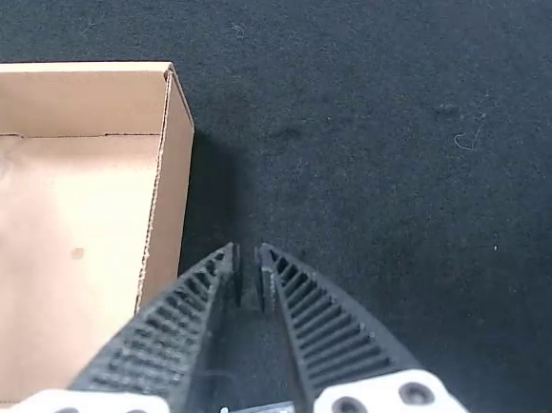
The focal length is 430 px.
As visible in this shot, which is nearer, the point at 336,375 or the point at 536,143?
the point at 336,375

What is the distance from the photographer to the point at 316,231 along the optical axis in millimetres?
215

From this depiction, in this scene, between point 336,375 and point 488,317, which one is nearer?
point 336,375

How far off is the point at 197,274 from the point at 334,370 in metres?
0.050

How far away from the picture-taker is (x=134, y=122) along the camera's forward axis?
0.235 metres

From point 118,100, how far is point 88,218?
6.2cm

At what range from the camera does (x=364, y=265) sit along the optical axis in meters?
0.206

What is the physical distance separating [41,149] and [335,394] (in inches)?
9.01

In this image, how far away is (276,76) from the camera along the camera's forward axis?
0.845ft

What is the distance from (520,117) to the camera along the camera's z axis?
0.770 ft

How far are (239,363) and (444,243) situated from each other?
111 mm

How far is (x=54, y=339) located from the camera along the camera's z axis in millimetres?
201

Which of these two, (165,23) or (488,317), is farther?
(165,23)

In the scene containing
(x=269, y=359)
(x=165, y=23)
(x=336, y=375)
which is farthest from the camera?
(x=165, y=23)

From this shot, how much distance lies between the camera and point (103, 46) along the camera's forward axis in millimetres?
277

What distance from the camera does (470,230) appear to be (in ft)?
0.688

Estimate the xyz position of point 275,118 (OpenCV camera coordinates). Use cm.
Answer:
(-0.1, -5.0, 24.5)

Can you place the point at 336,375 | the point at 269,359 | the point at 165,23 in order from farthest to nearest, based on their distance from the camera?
the point at 165,23, the point at 269,359, the point at 336,375

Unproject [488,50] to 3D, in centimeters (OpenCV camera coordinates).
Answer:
(12.6, -9.2, 25.5)

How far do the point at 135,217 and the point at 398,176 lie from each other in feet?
0.450

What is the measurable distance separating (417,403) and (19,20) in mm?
332

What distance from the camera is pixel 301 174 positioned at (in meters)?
0.229

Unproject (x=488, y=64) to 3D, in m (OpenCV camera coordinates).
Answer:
(0.124, -0.083, 0.251)
